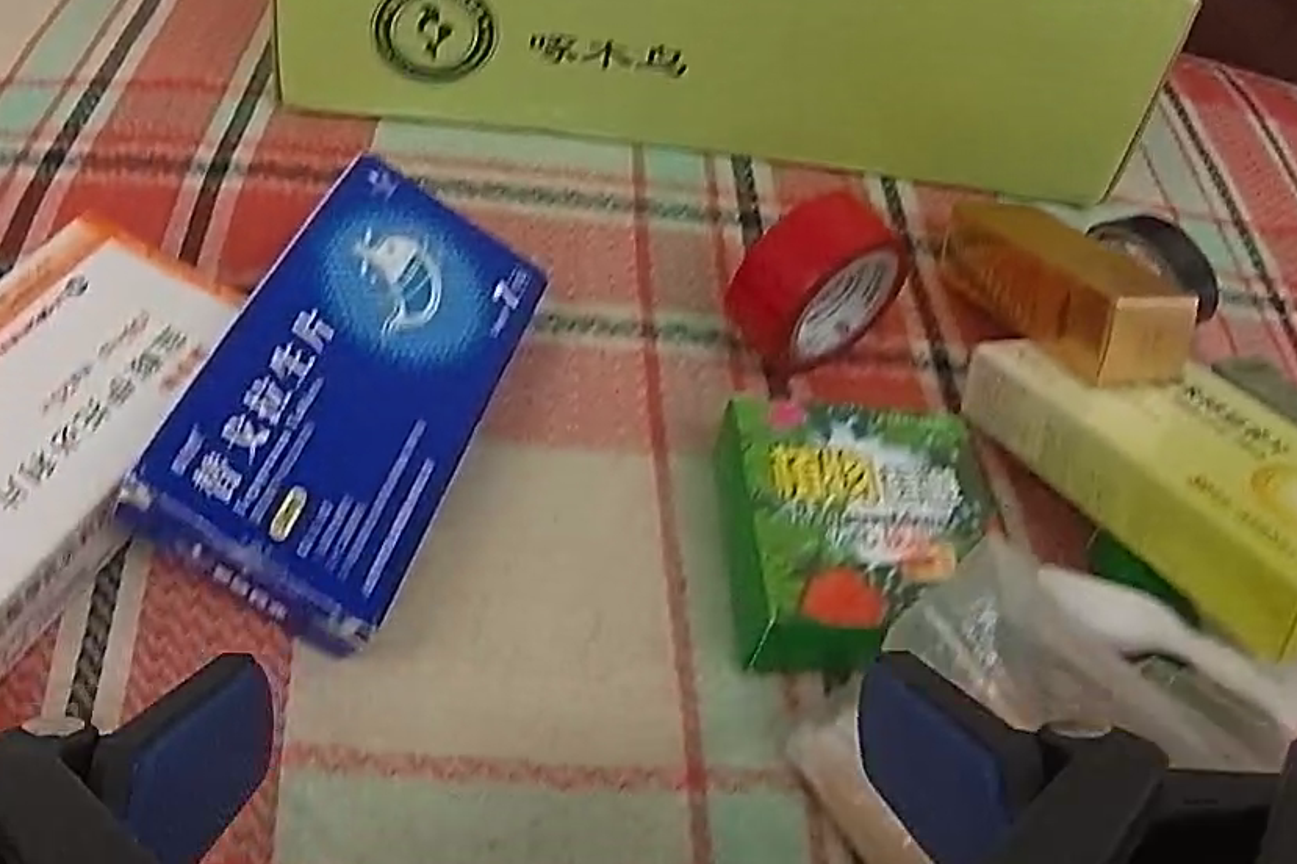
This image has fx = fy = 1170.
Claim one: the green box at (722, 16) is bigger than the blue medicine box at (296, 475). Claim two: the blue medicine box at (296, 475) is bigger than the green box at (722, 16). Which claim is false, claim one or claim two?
claim two
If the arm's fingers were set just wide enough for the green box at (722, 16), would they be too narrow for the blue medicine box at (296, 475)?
no
